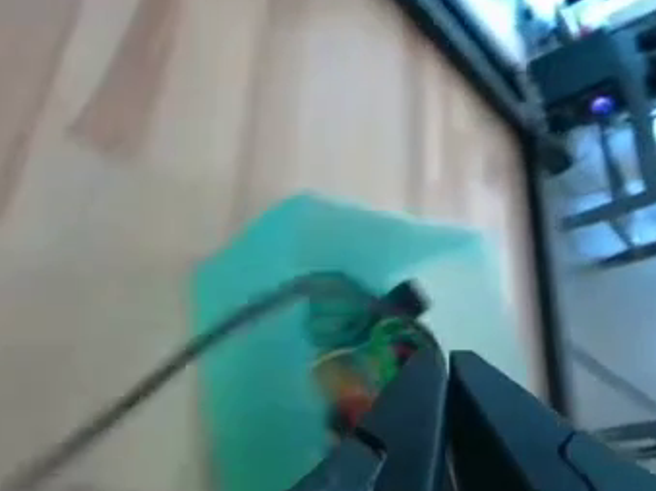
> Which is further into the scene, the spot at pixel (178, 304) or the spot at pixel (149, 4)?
the spot at pixel (149, 4)
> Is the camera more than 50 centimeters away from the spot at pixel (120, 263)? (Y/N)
N
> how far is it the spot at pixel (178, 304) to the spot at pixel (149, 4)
14.9 centimeters
